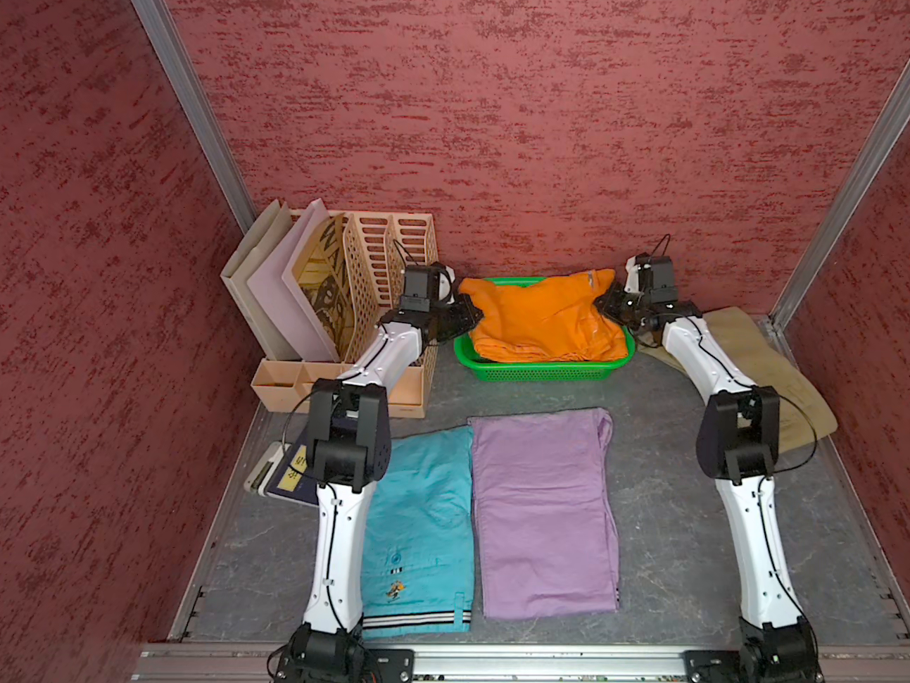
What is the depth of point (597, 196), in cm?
101.3
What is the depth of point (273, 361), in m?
1.022
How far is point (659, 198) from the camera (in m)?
1.020
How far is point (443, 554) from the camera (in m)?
0.841
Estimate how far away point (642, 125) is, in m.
0.904
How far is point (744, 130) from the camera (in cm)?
91.7
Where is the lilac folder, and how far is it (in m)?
(302, 336), 0.975 m
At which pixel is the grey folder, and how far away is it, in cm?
(236, 277), 86.5 cm
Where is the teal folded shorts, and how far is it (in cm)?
(418, 572), 82.3 cm
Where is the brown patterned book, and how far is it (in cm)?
(320, 275), 99.8 cm
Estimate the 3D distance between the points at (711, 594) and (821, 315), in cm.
66.5
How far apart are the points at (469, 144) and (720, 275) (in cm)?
64.2
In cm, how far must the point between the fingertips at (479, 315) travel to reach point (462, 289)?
8.4
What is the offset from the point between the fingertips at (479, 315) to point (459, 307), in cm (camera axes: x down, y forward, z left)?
-0.7, -10.1, 3.0
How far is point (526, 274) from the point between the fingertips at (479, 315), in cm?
18.2
